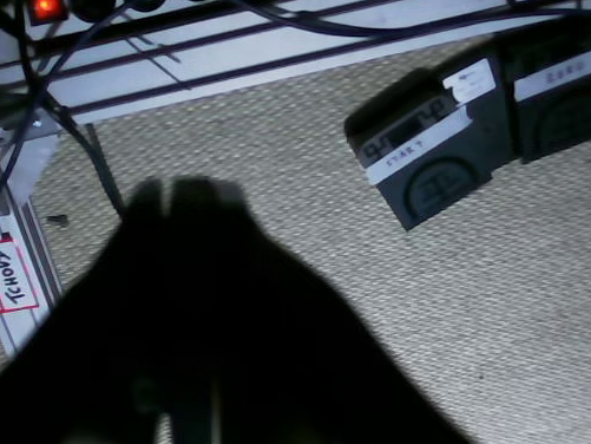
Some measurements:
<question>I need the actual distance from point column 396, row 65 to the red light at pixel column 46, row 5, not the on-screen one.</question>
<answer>30.0 cm</answer>
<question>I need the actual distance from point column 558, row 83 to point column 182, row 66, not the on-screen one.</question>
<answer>31.2 cm</answer>
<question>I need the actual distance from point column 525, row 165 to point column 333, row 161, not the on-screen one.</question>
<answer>18.2 cm</answer>
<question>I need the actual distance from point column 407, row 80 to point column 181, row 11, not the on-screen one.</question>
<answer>21.4 cm</answer>
